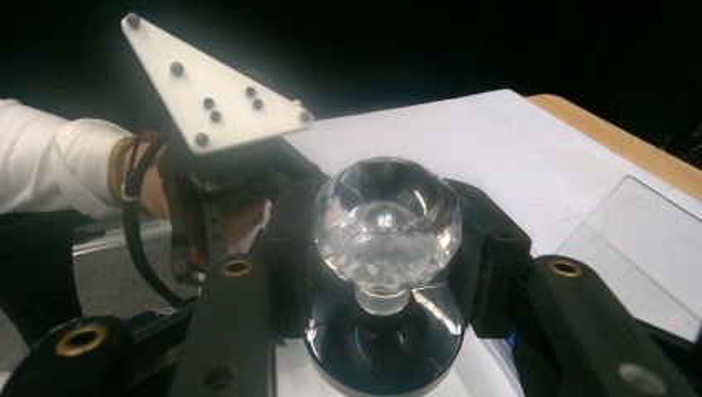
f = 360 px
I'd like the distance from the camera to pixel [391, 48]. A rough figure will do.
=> 1.14 meters.
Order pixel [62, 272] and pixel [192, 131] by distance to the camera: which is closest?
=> Pixel [192, 131].
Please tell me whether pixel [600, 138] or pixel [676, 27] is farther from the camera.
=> Pixel [676, 27].
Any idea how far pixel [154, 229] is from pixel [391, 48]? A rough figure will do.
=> 0.99 meters.
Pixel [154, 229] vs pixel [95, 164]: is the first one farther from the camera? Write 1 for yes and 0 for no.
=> 1
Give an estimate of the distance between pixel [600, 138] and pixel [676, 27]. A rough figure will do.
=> 0.98 meters.
